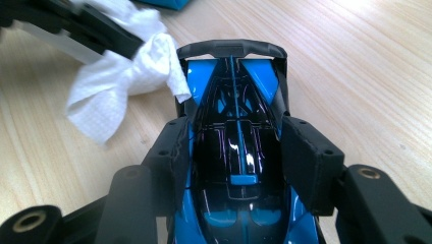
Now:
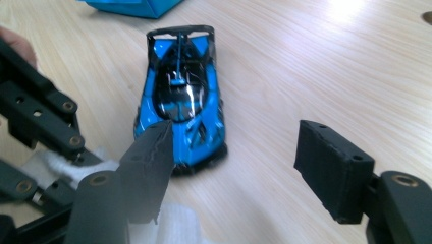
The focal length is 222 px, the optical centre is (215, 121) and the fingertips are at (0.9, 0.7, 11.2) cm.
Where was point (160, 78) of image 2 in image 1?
[206, 157]
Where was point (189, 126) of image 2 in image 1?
out of view
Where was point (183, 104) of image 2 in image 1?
[252, 220]
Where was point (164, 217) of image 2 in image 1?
out of view
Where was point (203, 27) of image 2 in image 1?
[266, 47]
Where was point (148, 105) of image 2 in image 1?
[184, 210]
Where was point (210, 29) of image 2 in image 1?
[278, 52]
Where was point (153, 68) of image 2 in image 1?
[190, 127]
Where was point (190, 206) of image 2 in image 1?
out of view
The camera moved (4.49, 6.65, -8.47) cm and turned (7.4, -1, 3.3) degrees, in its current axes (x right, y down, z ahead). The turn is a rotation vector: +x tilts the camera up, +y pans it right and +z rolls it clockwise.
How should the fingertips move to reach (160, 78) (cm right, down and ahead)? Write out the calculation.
Same point in image 1: (206, 157)
Lens distortion: small
With the camera's turn undone = (206, 157) rotated by (-7.4, 1, -3.3) degrees = (213, 188)
Parallax in y = 188 - 78 = 110 px
Pixels from centre = 188 - 121 = 67 px
Depth = (focal length · move down - pixels from centre · move ahead) / parallax = (222 · 6.65 - 67 · (-8.47)) / 110 = (1476.3 - (-567.49)) / 110 = 2043.79 / 110 = 18.6 cm
Right of the camera = (x - centre x) · depth / focal length = (160 - 215) · 18.6 / 222 = -4.6 cm
Down from the camera = (y - centre y) · depth / focal length = (78 - 121) · 18.6 / 222 = -3.6 cm
From the fingertips = (right, down, depth) - fingertips = (-4.6, -3.6, 18.6) - (0.9, 0.7, 11.2) = (-5.5, -4.3, 7.4) cm
Is that point where the fingertips would close? no
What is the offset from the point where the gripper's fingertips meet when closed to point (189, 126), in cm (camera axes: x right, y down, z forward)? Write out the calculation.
Same point in image 1: out of view, so can't triangulate
Estimated depth ≈ 16.2 cm
Right of the camera = (x - centre x) · depth / focal length = (189 - 215) · 16.2 / 222 = -1.9 cm
Down from the camera = (y - centre y) · depth / focal length = (126 - 121) · 16.2 / 222 = 0.4 cm
From the fingertips = (right, down, depth) - fingertips = (-1.9, 0.4, 16.2) - (0.9, 0.7, 11.2) = (-2.8, -0.3, 5.0) cm
Is that point where the fingertips would close? no
